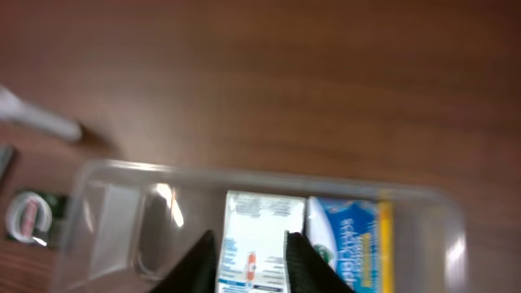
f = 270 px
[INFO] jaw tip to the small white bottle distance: 33.2 cm
